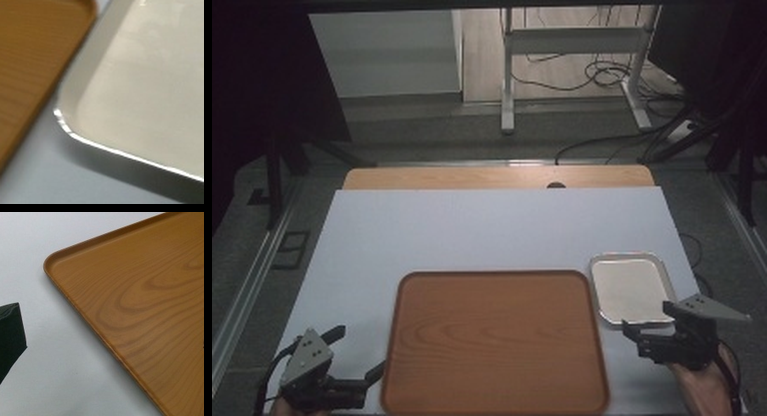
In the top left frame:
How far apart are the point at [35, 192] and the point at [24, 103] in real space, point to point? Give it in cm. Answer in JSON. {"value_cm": 5.5}
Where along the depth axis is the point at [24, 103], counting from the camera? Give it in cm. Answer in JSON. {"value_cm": 18.5}
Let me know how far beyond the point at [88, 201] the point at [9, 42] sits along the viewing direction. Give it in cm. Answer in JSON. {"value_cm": 6.9}
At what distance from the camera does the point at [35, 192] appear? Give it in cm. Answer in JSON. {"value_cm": 15.5}
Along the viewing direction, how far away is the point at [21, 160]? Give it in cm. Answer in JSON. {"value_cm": 16.6}
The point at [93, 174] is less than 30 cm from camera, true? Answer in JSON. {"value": true}
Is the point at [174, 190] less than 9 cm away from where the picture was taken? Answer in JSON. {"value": false}
